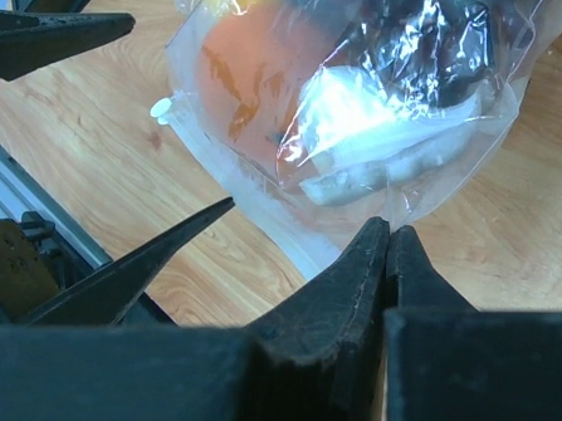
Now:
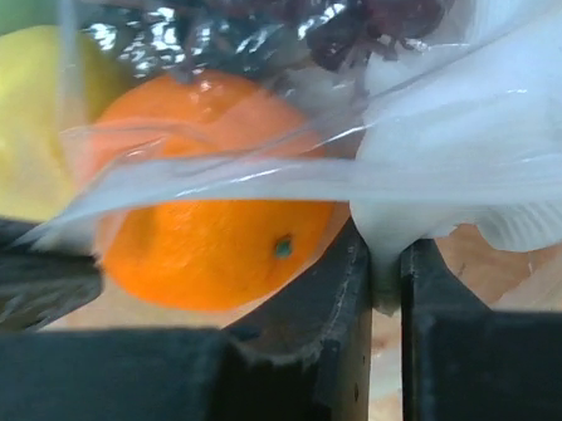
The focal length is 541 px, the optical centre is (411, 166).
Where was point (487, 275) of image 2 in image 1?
[546, 89]
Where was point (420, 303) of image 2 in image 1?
on the gripper
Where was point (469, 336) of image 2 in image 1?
on the gripper
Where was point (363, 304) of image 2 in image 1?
on the gripper
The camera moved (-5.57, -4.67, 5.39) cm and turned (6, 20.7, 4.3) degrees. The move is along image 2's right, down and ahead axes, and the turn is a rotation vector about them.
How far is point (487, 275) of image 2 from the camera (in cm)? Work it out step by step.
Same point in image 1: (546, 89)
Lens distortion: small
With the camera's turn undone = (546, 89) rotated by (-6, -20.7, -4.3) degrees = (343, 145)
Shift in x = 343 − 487 = -144 px
Pixels from centre = 343 − 411 = -68 px
Depth = (focal length × move right − pixels from centre × move ahead) ÷ shift = (541 × (-5.57) − (-68) × 5.39) ÷ (-144) = (-3013.37 − (-366.52)) ÷ (-144) = -2646.85 ÷ (-144) = 18.4 cm
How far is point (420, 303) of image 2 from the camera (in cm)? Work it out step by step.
Same point in image 1: it moves with the camera, so can't triangulate
Estimated depth ≈ 8.6 cm
